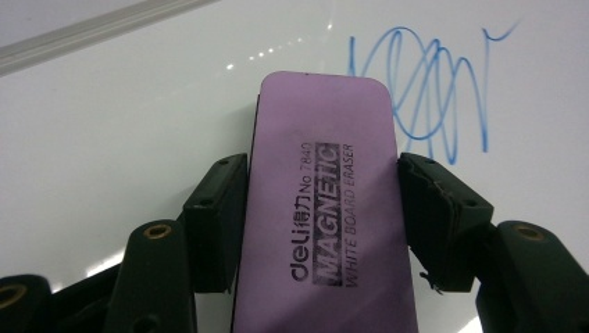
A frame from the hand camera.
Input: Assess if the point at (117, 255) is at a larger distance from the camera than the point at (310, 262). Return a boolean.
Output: true
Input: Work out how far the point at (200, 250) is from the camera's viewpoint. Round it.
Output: 7 cm
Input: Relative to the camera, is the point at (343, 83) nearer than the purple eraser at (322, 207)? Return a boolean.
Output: false
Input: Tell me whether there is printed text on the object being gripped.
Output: Yes, there is.
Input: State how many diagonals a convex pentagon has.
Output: A convex pentagon has five diagonals.
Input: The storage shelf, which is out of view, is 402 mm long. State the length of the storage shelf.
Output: The storage shelf is 402 mm long.
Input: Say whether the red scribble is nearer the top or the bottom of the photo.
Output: The scribble is blue, and it's nearer the top.
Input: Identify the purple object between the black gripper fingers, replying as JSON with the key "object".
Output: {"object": "whiteboard eraser"}
